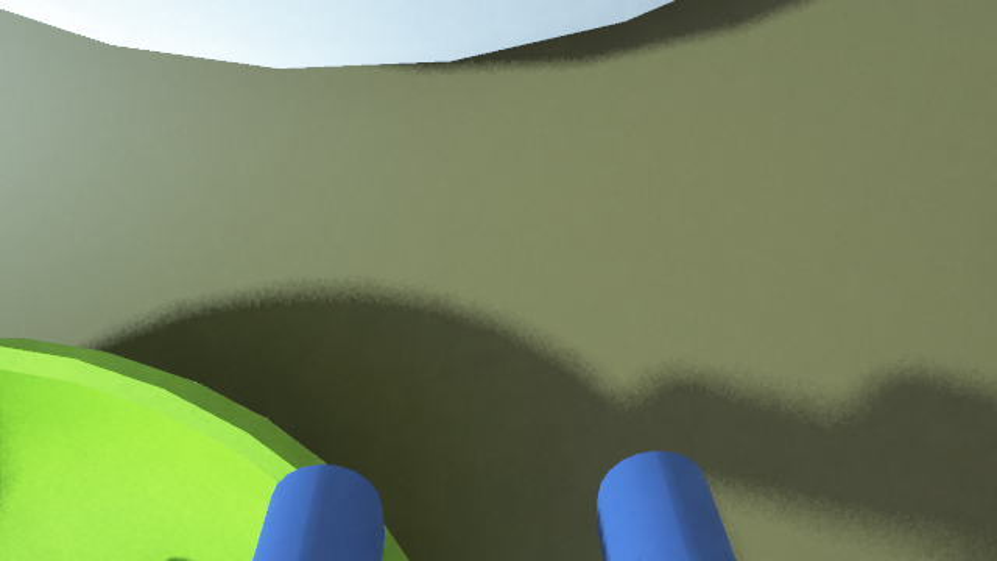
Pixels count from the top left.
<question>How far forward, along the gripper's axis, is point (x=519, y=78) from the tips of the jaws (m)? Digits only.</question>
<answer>0.046</answer>
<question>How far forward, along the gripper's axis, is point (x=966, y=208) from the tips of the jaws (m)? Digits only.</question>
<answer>0.035</answer>
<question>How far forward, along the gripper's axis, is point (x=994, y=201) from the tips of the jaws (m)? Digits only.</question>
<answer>0.035</answer>
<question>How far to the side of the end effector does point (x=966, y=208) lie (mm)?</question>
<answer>right by 71</answer>
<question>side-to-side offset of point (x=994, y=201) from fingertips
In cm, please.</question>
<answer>right by 7.5</answer>
